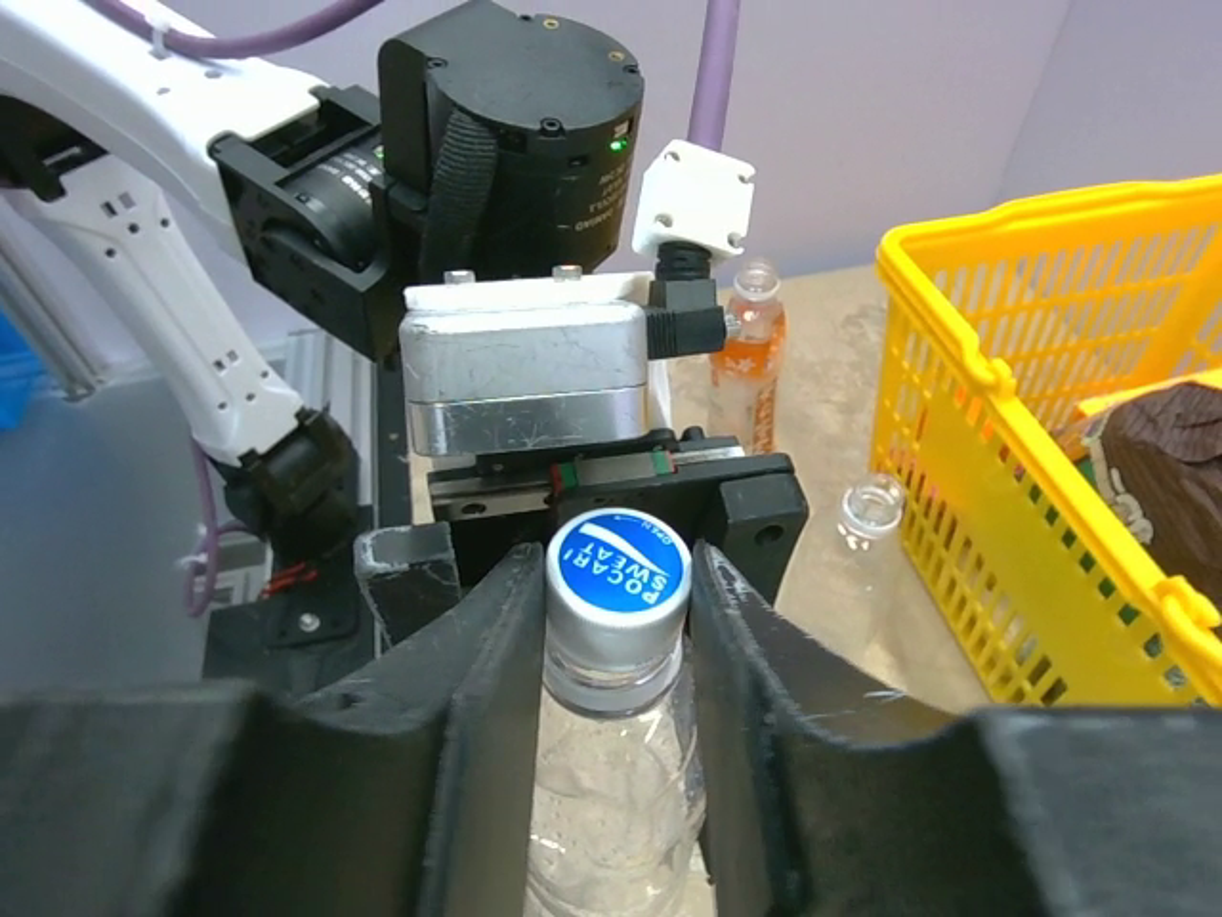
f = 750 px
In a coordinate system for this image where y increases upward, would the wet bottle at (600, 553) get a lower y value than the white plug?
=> yes
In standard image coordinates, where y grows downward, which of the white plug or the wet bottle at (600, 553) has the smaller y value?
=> the white plug
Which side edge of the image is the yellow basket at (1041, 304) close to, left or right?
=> right
